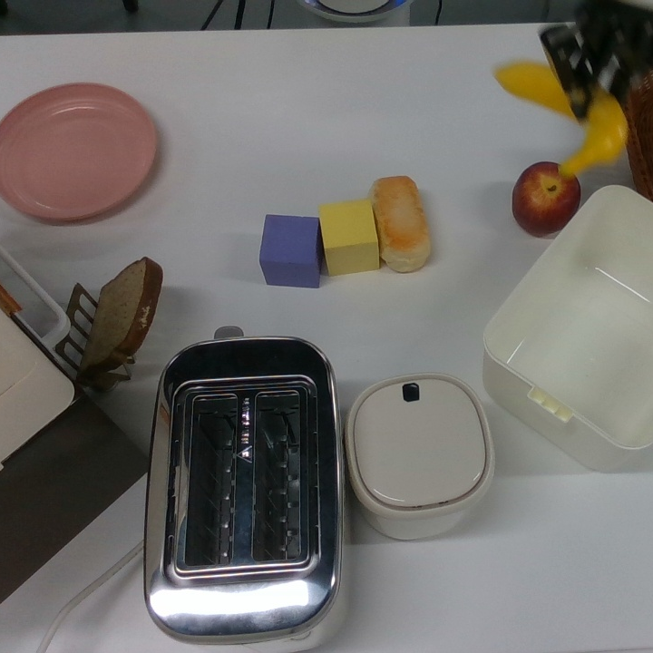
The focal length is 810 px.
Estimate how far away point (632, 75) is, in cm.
68.0
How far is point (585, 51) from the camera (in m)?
0.67
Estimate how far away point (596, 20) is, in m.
0.61
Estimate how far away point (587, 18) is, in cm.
62.1
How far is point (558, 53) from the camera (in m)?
0.63
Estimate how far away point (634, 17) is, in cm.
59.0
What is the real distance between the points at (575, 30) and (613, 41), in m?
0.03
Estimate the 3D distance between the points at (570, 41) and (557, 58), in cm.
1.7
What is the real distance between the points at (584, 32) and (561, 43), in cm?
1.9
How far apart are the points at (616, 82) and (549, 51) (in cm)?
10.3
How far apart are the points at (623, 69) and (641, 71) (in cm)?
2.0
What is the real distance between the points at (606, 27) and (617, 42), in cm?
1.5
